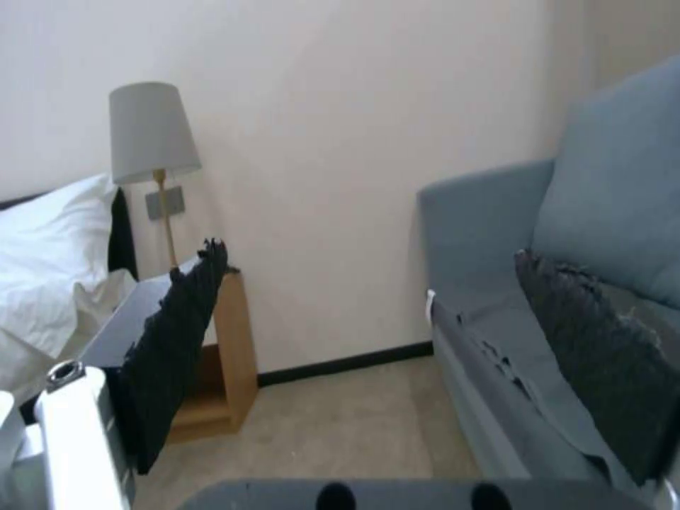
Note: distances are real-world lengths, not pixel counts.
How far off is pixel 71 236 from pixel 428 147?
58.55 inches

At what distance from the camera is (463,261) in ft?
4.454

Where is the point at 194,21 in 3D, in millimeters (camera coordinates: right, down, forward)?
(-638, -773, 1498)

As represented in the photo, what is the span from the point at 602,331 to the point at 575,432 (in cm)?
47.4

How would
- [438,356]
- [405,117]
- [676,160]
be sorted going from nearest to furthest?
[676,160], [438,356], [405,117]

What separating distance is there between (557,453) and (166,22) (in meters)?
1.776

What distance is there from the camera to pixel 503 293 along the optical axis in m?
1.028

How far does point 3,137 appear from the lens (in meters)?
1.606

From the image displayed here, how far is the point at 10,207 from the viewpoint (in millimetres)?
1500

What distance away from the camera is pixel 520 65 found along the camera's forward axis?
1434mm

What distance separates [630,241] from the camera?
81.3 cm

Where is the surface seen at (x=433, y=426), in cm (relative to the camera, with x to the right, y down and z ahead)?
(30.8, 41.9, 112.9)

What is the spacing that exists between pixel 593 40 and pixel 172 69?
1.801 meters

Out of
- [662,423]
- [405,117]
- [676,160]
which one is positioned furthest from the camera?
[405,117]

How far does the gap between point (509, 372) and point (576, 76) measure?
1.273m

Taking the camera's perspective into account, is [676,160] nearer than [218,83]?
Yes

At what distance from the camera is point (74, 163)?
5.270ft

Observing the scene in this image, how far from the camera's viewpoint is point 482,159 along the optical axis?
4.884ft

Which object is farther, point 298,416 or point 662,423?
point 298,416

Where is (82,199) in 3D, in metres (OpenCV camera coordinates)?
(-1.094, -0.183, 1.453)

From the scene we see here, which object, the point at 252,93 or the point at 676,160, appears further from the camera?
the point at 252,93

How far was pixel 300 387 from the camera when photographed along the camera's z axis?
156.3cm

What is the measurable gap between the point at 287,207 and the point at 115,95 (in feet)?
2.341
